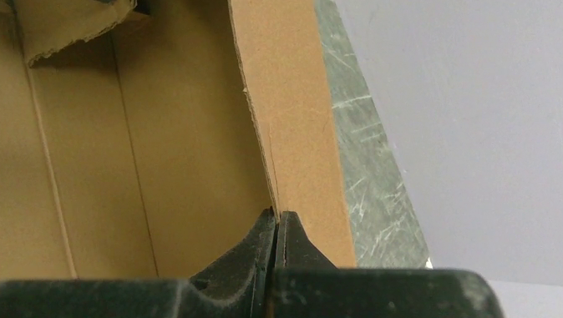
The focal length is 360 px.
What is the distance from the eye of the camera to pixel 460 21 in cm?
44.9

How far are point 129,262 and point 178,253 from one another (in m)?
0.04

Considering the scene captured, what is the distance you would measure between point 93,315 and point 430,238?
0.69 meters

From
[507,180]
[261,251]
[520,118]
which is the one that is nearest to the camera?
[261,251]

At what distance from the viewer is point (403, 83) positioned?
53.3cm

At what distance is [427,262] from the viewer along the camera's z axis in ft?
2.13

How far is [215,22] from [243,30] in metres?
0.08

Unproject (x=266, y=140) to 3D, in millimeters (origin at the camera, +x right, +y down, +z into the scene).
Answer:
(-6, -7, 143)

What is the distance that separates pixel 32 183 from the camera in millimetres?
230

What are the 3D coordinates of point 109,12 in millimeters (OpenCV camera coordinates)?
(-88, -75, 191)

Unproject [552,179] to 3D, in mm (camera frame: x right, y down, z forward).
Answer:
(371, 27, 478)

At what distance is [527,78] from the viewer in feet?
1.44

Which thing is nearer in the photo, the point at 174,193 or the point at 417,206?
the point at 174,193

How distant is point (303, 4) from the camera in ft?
0.55

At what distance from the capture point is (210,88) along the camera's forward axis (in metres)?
0.22

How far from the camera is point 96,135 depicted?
258 mm

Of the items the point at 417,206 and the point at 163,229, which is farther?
the point at 417,206

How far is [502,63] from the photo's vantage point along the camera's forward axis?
0.45 m

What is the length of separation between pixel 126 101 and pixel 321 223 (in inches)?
7.27

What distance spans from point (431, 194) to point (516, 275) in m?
0.20

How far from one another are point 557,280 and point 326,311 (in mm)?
697

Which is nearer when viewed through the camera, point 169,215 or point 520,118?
point 169,215

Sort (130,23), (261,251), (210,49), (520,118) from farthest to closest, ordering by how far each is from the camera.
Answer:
(520,118) > (130,23) > (210,49) > (261,251)
